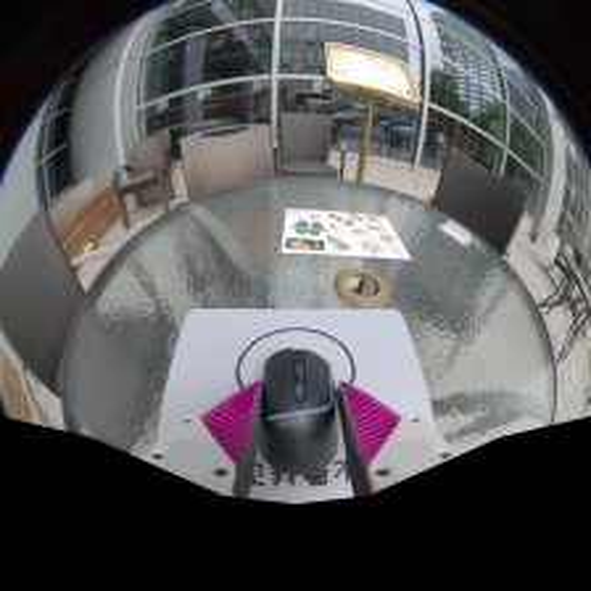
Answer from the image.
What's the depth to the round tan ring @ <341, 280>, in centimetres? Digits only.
30.8
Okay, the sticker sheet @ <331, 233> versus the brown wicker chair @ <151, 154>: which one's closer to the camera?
sticker sheet
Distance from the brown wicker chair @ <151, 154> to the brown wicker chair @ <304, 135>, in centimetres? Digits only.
173.9
